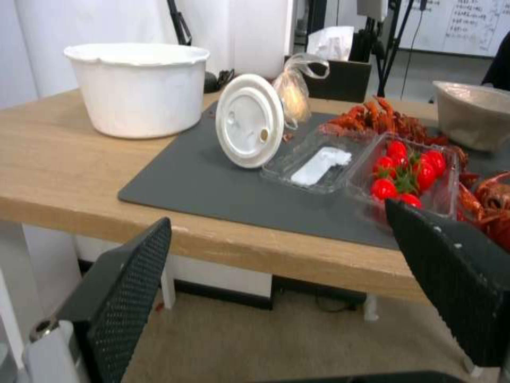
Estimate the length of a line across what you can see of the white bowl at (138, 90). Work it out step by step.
True span ≈ 18.7 cm
Edge pixels: (81, 90), (203, 90)
Span in pixels = 203 − 81 = 122 px
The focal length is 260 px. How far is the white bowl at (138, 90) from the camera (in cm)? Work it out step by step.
Depth = focal length × true span / span in pixels = 260 × 18.7 / 122 = 39.9 cm
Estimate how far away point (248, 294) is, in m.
1.199
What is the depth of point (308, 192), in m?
0.307
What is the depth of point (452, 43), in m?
2.296
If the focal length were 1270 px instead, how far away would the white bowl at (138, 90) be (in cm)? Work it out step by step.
Depth = focal length × true span / span in pixels = 1270 × 18.7 / 122 = 194.7 cm
